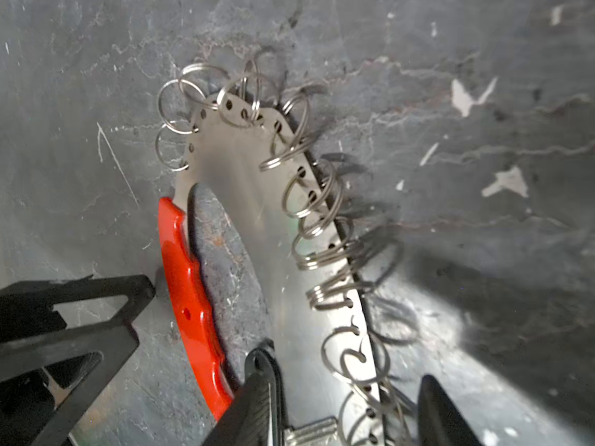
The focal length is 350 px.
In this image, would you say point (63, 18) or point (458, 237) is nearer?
point (458, 237)

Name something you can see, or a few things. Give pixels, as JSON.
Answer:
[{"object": "ring", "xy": [313, 295]}]

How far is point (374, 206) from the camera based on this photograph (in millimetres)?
115

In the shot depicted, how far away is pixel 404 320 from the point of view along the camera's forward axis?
0.380ft

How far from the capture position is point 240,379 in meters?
0.192

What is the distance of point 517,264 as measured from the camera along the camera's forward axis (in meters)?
0.088

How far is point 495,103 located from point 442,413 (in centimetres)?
7.0

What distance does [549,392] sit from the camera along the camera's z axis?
0.292ft

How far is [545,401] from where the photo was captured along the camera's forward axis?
0.296 ft

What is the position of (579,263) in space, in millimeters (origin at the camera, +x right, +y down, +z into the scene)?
(69, 9, 78)

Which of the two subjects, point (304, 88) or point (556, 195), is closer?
point (556, 195)

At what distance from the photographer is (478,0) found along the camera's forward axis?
3.15 inches

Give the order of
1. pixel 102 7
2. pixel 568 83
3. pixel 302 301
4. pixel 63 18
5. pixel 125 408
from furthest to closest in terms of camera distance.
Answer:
pixel 125 408
pixel 63 18
pixel 102 7
pixel 302 301
pixel 568 83

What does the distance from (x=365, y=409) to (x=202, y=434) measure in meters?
0.137

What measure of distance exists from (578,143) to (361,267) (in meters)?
0.074

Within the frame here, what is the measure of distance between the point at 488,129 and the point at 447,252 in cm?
3.5

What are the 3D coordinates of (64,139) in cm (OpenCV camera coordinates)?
(-18.0, -6.3, 29.9)

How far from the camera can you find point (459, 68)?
3.41 inches
